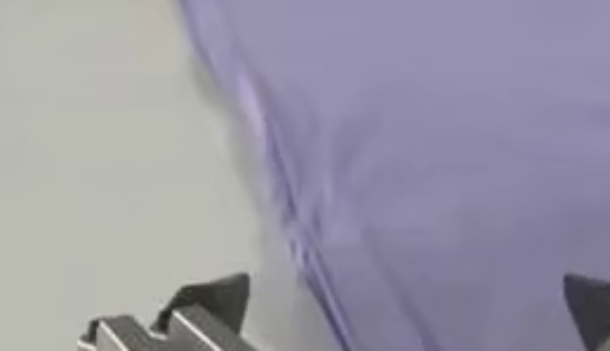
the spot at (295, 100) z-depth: 35.3 centimetres.
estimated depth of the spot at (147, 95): 36.0 centimetres.
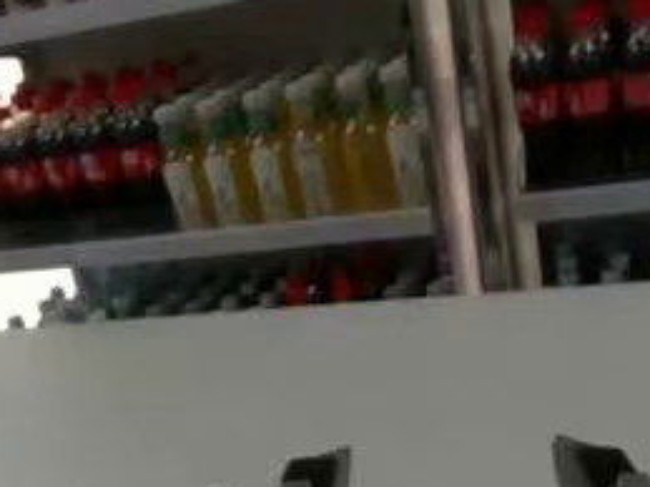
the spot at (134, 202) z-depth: 138.6 centimetres.
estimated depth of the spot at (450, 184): 105.3 centimetres.
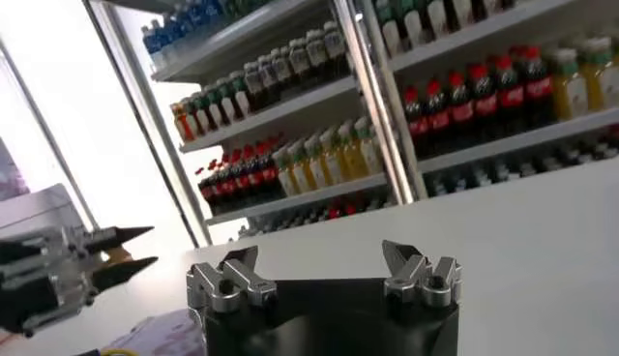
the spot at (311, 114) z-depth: 151.9 centimetres.
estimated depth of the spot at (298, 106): 122.6 centimetres.
